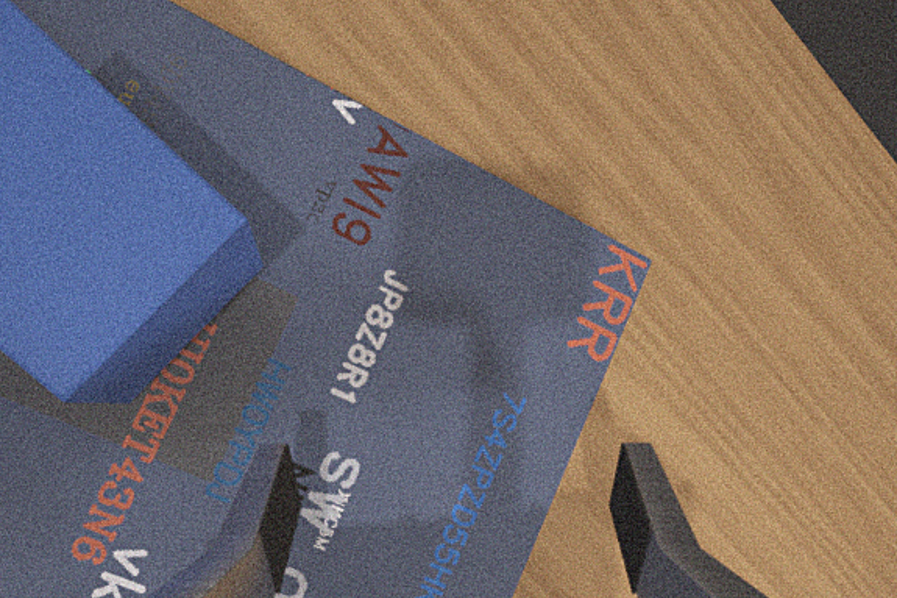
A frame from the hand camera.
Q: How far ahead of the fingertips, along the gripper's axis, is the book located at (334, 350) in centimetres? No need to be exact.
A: Around 4 cm forward.
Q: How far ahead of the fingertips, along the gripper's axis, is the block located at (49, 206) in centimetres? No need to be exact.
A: Around 1 cm forward.
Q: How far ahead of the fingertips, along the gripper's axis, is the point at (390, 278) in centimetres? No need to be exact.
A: Around 6 cm forward.
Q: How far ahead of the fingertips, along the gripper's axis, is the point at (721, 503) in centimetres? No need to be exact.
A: Around 4 cm forward.
